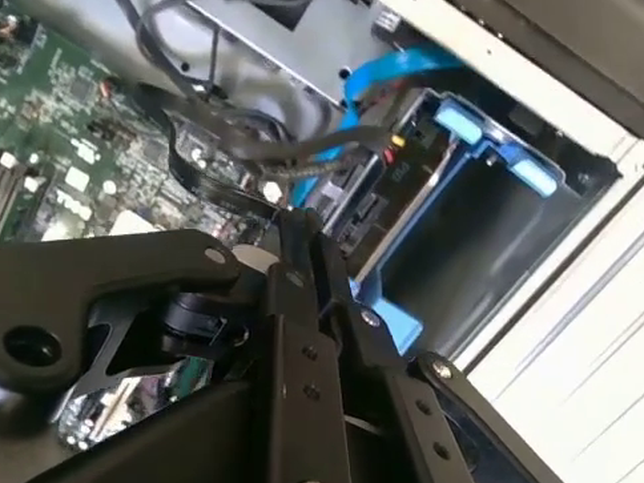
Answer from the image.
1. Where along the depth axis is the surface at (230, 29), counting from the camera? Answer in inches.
approximately 9.3 inches
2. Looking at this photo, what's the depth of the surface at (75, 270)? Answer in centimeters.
approximately 8.4 centimeters
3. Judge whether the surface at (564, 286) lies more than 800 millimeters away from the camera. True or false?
false
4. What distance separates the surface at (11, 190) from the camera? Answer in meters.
approximately 0.331 meters
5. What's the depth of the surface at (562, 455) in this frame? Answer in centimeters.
approximately 39.4 centimeters
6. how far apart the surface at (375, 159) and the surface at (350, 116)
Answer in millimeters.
approximately 36 millimeters
